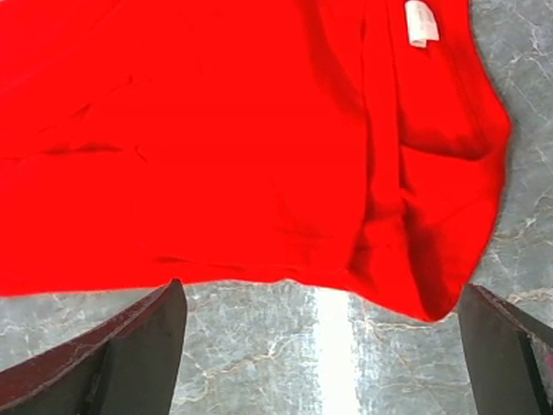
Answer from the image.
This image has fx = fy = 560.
Let me know the depth of pixel x=213, y=228.
Answer: 370 millimeters
I'm trying to figure out if pixel x=496, y=167 or pixel x=262, y=67 is closer to the camera. Which?
Answer: pixel x=496, y=167
If I'm looking through this camera, how far away is pixel x=113, y=187?
Answer: 408 millimeters
i need the depth for pixel x=548, y=129
Answer: 293 millimeters
Estimate the distance that separates pixel x=261, y=361 and pixel x=113, y=187.
Answer: 162 millimeters
is pixel x=261, y=361 further away than 500 millimeters from cam
(yes/no)
Answer: no
